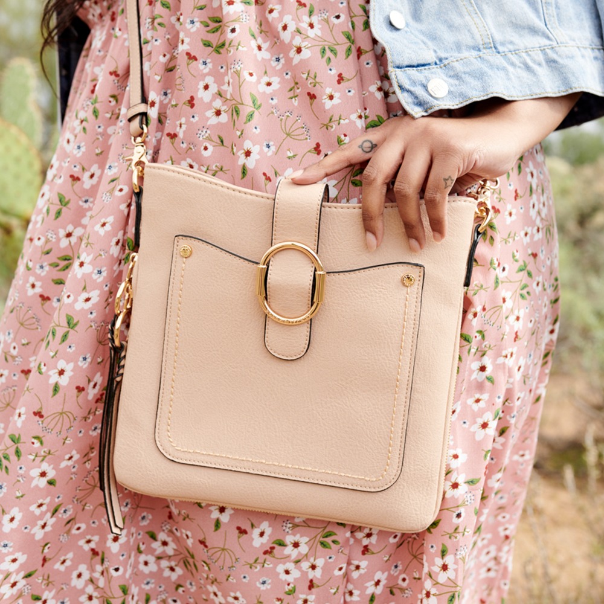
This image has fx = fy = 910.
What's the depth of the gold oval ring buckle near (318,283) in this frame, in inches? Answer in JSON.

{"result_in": 25.0}

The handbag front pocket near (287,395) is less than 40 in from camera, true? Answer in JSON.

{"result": true}

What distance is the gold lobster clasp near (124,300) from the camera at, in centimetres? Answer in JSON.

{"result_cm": 69.3}

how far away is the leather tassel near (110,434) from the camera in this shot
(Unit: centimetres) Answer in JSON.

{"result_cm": 68.4}

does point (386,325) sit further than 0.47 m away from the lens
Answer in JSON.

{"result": true}

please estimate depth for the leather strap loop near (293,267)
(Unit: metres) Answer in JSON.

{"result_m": 0.636}

